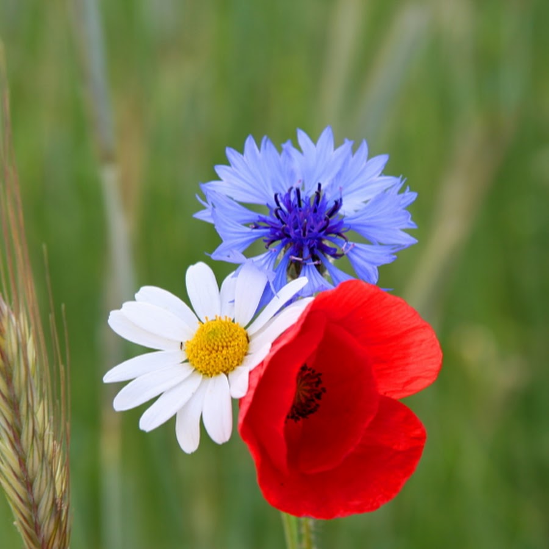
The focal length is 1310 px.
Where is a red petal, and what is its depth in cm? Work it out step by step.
Position in the image: (353, 473)
Edges: (271, 504), (424, 436)
Size in pixels = sqrt((424 - 271)^2 + (504 - 436)^2) = 167 px
True size: about 3.1 cm
Distance from the camera = focal length * true size / size in pixels = 1310 * 3.1 / 167 = 24.3 cm
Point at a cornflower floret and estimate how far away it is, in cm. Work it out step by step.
Position in the image: (308, 209)
Edges: (199, 198), (415, 224)
Size in pixels = sqrt((415 - 199)^2 + (224 - 198)^2) = 218 px
True size: about 4.6 cm
Distance from the camera = focal length * true size / size in pixels = 1310 * 4.6 / 218 = 27.6 cm
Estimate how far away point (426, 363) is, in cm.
24.1
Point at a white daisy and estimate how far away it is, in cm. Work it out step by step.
Position in the image: (198, 348)
Edges: (118, 410), (302, 277)
Size in pixels = sqrt((302 - 118)^2 + (410 - 277)^2) = 227 px
True size: about 4.3 cm
Distance from the camera = focal length * true size / size in pixels = 1310 * 4.3 / 227 = 24.8 cm
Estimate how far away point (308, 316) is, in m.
0.237
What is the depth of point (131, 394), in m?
0.240
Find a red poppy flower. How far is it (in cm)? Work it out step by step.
Position in the image: (339, 404)
Edges: (297, 514), (383, 291)
Size in pixels = sqrt((383 - 297)^2 + (514 - 291)^2) = 239 px
True size: about 4.4 cm
Distance from the camera = focal length * true size / size in pixels = 1310 * 4.4 / 239 = 24.1 cm
